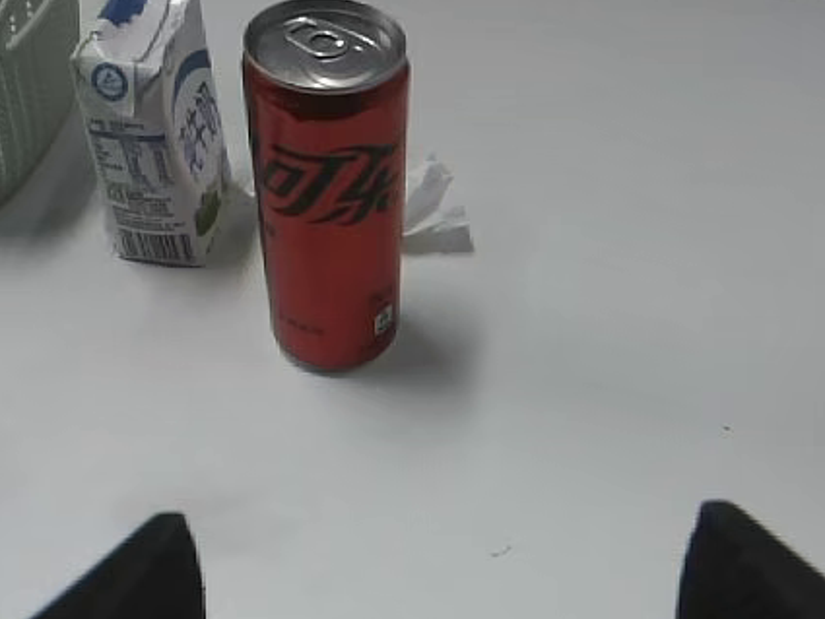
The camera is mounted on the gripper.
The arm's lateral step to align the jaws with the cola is 38 millimetres left.
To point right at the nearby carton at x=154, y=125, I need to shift 111 millimetres left and 11 millimetres up.
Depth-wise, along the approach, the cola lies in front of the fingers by 229 millimetres.
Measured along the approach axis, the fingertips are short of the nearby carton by 290 millimetres.
